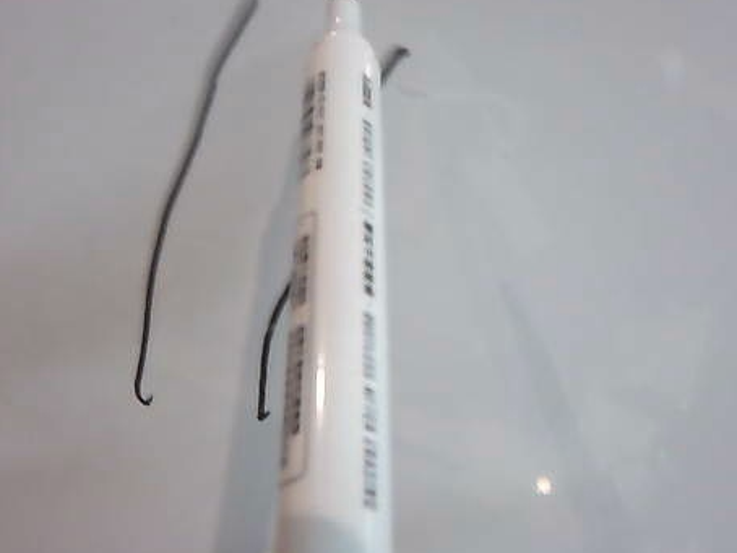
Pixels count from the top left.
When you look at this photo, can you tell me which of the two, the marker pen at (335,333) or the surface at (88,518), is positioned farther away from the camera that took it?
surface at (88,518)
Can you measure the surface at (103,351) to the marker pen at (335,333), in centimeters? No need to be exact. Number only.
15
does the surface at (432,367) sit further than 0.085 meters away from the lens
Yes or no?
Yes.
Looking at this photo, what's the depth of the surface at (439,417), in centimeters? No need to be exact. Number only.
21
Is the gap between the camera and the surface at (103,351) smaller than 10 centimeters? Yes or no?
No.
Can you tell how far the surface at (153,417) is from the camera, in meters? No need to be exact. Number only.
0.24
